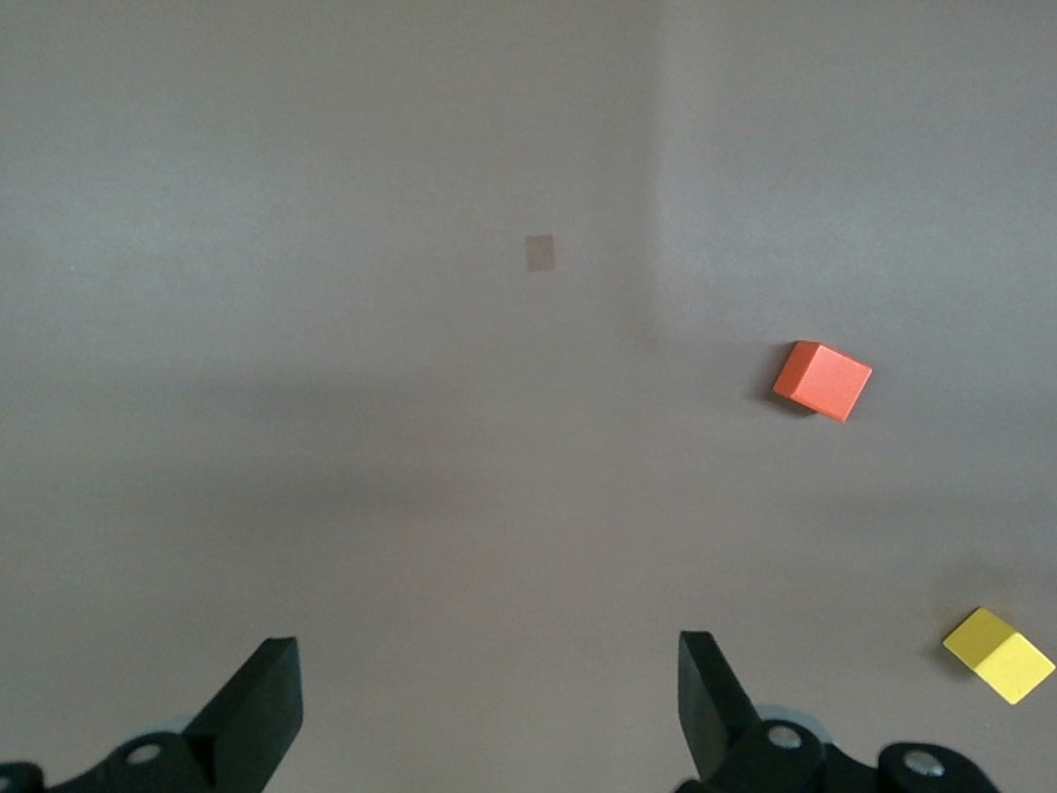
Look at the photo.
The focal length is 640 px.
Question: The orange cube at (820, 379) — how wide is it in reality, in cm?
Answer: About 6.4 cm.

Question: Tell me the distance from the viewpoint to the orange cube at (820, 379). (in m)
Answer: About 0.513 m.

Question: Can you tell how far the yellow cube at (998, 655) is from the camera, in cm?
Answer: About 54.2 cm.

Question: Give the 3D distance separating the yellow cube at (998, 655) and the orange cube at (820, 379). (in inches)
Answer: About 11.4 in.

